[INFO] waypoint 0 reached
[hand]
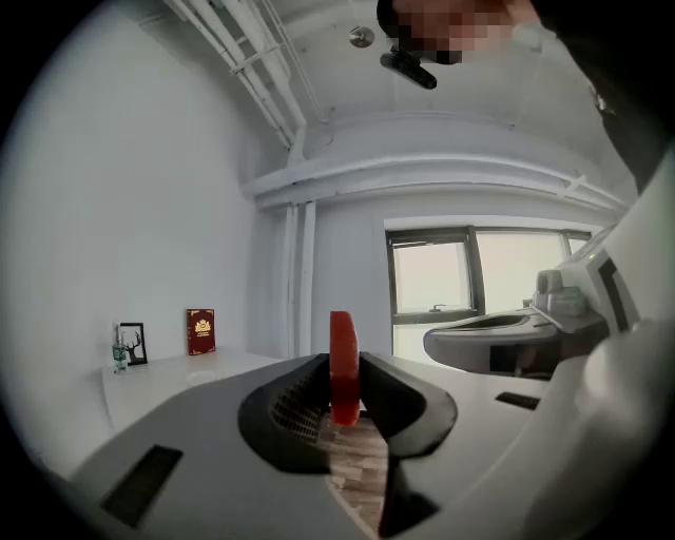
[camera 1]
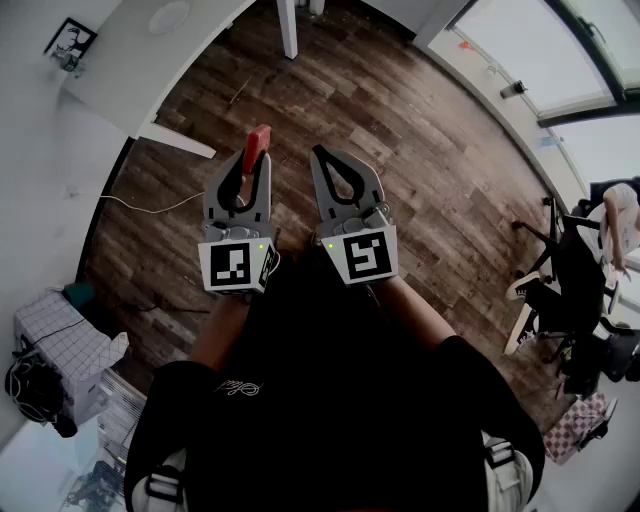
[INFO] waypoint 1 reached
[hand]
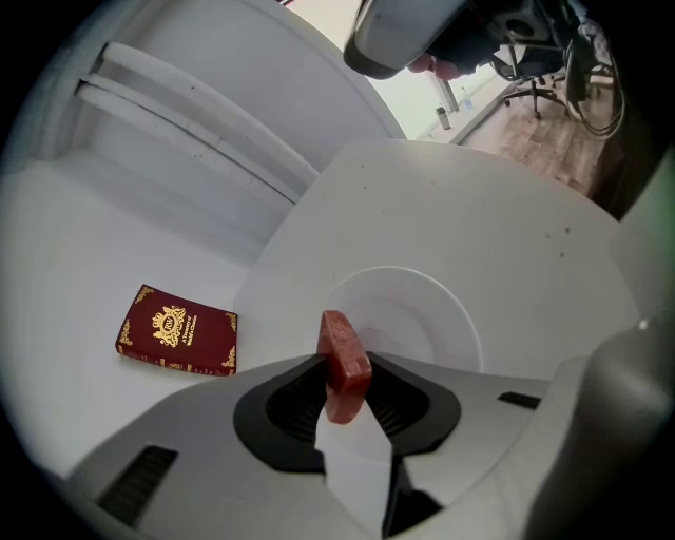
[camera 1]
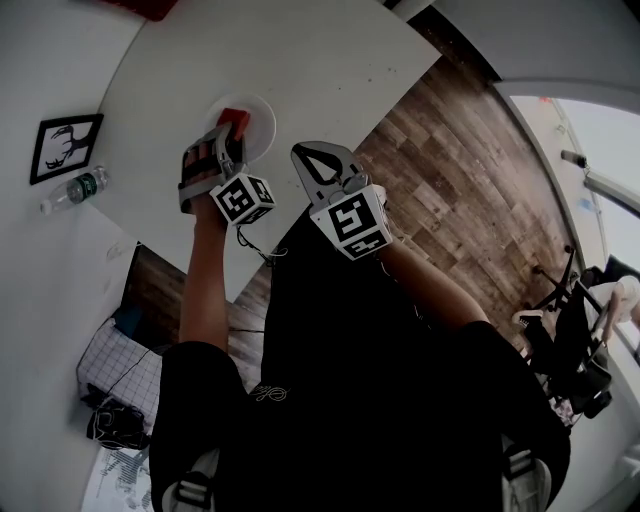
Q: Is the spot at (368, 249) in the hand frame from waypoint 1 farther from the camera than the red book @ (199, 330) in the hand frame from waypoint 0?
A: No
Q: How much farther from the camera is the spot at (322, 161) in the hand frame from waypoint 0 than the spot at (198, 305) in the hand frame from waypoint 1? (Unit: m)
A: 0.632
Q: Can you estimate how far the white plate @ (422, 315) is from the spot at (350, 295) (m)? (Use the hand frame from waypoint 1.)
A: 0.067
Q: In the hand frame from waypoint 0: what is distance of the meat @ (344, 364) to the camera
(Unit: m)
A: 0.088
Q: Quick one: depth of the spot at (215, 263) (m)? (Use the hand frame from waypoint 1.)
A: 0.520
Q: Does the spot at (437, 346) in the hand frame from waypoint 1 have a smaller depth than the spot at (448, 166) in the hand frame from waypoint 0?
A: Yes
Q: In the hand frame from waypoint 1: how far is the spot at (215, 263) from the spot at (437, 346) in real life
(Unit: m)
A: 0.697
